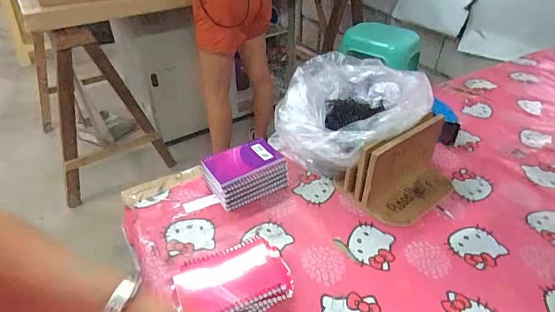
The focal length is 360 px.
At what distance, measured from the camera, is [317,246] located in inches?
22.26

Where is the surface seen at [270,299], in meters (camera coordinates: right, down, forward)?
(-0.009, 0.190, 0.474)

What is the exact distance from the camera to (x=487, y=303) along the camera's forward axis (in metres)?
0.492

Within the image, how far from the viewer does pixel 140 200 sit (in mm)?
652

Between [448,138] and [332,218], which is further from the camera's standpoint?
[448,138]

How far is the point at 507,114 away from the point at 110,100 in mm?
2022

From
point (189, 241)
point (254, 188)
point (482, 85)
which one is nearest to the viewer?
point (189, 241)

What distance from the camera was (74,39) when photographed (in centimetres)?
124.3

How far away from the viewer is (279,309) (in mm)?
488

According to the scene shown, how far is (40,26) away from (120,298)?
4.048ft

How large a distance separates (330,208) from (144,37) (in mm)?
1453

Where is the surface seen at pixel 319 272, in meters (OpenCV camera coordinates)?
(0.062, 0.172, 0.530)

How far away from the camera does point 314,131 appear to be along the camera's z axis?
60.9cm

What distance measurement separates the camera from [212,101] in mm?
1908

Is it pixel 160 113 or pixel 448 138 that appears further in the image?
pixel 160 113

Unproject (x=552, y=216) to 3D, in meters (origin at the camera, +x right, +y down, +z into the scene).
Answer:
(0.466, 0.103, 0.607)

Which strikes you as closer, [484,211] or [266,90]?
[484,211]

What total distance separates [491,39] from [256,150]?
1482 mm

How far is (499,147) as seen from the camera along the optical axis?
762mm

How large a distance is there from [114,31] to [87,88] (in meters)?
0.591

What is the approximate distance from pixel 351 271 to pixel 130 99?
1.380 meters

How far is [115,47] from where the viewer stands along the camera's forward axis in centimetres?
176.0

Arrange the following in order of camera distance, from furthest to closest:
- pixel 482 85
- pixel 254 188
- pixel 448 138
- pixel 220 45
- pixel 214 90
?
1. pixel 214 90
2. pixel 220 45
3. pixel 482 85
4. pixel 448 138
5. pixel 254 188
